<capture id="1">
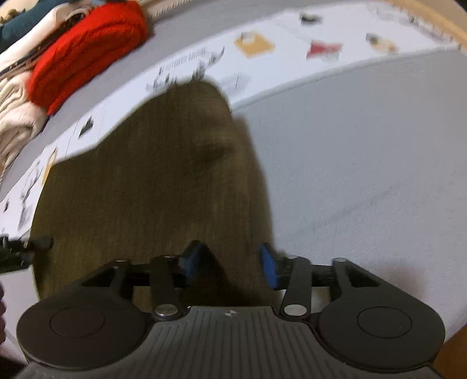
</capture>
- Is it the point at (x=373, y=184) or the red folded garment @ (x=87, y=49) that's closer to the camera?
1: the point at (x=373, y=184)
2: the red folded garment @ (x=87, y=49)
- 1
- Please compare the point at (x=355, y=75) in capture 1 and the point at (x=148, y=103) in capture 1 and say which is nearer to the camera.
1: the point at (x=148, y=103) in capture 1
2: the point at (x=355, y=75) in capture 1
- 1
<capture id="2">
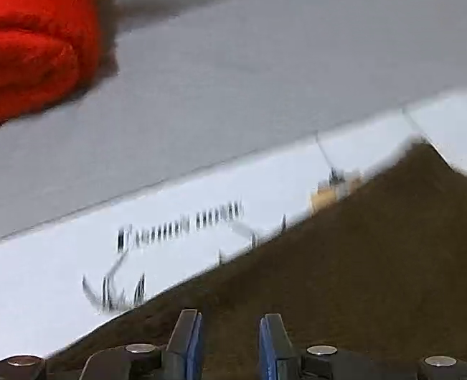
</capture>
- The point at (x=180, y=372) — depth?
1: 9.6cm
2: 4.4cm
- 1
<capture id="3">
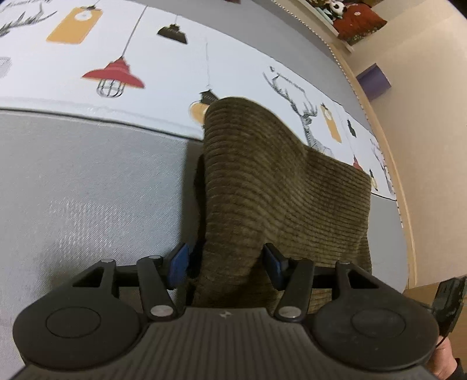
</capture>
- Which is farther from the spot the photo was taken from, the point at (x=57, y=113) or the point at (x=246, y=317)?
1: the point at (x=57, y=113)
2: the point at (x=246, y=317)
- 1
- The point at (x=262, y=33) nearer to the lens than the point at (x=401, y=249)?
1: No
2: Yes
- 2
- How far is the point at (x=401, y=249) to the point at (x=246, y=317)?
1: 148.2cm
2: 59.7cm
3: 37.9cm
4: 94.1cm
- 4
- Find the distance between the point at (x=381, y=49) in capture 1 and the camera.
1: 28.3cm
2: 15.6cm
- 1
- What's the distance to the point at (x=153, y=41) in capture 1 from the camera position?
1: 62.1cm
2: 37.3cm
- 1
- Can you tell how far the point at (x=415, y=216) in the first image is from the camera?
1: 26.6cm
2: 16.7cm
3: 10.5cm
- 2
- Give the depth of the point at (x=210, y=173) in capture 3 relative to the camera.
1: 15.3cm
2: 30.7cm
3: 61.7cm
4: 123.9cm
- 1
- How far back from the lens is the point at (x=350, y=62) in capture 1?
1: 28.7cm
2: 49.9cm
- 1
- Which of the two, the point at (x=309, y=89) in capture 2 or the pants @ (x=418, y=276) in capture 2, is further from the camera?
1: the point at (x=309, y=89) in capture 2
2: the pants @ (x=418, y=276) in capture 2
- 1
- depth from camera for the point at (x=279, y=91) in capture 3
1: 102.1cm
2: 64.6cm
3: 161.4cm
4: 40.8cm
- 4
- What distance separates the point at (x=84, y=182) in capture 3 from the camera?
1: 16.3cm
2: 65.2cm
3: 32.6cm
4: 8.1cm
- 1
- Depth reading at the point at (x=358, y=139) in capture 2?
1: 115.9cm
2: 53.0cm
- 2
